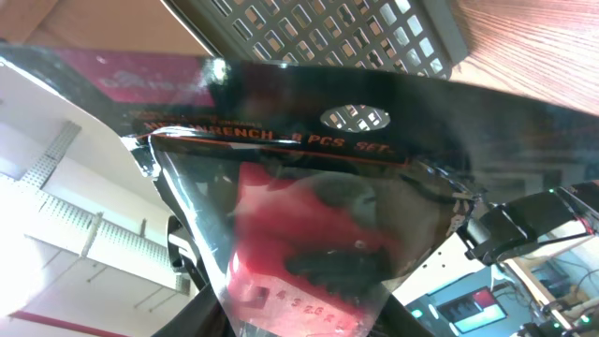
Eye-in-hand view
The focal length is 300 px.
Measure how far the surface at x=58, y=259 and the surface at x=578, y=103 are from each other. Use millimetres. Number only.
2146
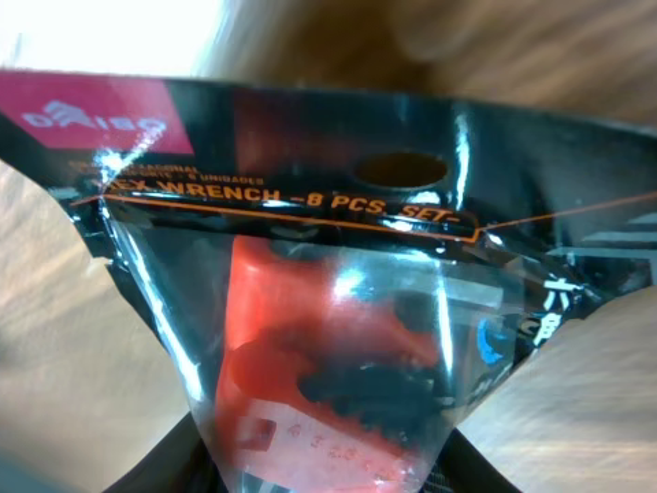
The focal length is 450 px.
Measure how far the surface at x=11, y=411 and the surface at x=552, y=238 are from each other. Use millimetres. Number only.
296
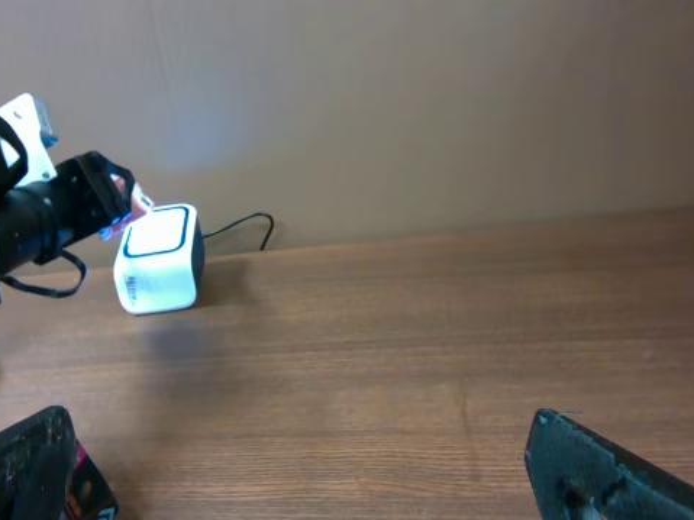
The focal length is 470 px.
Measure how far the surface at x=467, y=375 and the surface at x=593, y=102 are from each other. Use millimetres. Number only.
389
